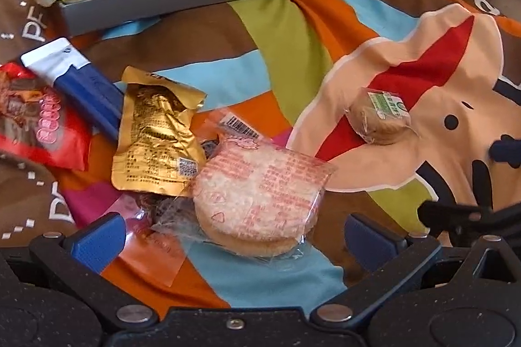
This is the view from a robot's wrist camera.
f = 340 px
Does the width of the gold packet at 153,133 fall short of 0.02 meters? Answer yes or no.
no
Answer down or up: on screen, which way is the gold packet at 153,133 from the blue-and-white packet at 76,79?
down
